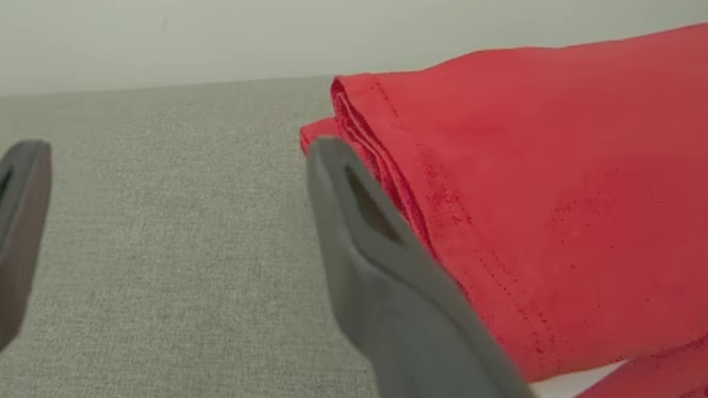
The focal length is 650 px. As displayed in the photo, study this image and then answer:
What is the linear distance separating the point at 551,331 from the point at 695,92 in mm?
126

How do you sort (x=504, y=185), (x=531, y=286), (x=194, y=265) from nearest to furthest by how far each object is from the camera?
(x=531, y=286) → (x=504, y=185) → (x=194, y=265)

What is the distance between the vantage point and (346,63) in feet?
1.954

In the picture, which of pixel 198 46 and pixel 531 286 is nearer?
pixel 531 286

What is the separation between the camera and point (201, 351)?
0.260 meters

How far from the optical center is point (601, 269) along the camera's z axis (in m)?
0.215

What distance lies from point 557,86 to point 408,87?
2.24 inches

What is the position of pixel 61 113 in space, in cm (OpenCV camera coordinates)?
(-19.3, -5.4, 40.5)

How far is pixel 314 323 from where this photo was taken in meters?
0.275

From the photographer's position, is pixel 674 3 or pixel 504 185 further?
pixel 674 3

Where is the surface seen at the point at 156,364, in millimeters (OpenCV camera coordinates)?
(-76, 65, 255)

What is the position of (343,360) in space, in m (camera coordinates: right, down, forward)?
(-0.005, 0.060, 0.263)

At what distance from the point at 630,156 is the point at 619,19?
0.399m

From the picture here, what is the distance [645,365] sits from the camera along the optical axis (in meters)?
0.223

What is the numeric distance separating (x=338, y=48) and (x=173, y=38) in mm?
150

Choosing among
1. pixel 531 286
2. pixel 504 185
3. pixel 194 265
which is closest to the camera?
pixel 531 286

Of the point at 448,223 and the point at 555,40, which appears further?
the point at 555,40

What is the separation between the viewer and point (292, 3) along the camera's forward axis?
554 mm

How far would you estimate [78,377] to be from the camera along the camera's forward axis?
24.8 cm

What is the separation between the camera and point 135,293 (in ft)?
0.922

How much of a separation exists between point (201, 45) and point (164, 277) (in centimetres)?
33.5

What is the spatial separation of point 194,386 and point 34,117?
0.816 feet

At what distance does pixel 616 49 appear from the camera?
12.21 inches
